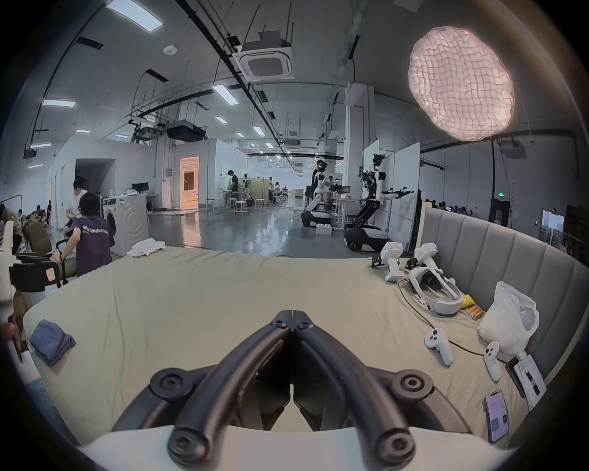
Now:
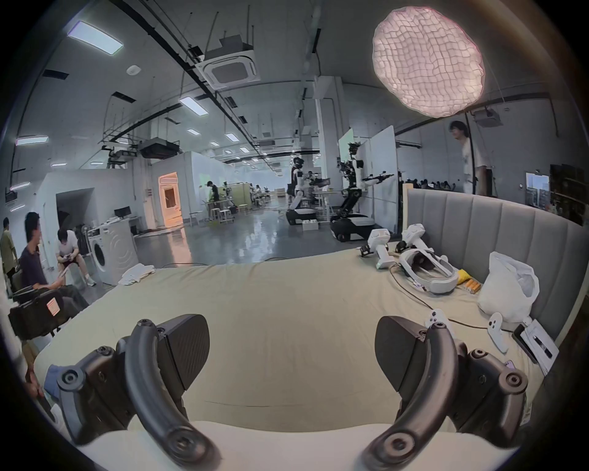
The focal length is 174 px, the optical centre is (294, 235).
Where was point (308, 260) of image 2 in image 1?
[319, 262]
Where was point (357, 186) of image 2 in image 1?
[376, 197]
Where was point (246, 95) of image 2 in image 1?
[278, 91]
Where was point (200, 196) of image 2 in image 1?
[219, 184]
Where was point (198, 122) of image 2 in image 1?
[227, 111]
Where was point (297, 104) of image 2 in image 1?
[328, 107]
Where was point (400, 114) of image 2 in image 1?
[427, 132]
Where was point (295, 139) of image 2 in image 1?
[321, 142]
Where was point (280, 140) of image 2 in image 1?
[306, 141]
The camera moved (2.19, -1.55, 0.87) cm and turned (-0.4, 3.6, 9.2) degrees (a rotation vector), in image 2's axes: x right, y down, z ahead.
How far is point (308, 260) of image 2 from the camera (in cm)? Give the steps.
Match in image 1: (319, 262)
Lens distortion: small
With the camera's turn undone = (319, 262) rotated by (0.4, -3.6, -9.2) degrees = (312, 257)
Shift in x = 312 - 308 = 4 px, too small to triangulate
Depth ~ 95.2 cm
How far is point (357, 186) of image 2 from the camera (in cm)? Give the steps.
Match in image 1: (376, 197)
Lens distortion: too large to triangulate
Depth ~ 240.5 cm
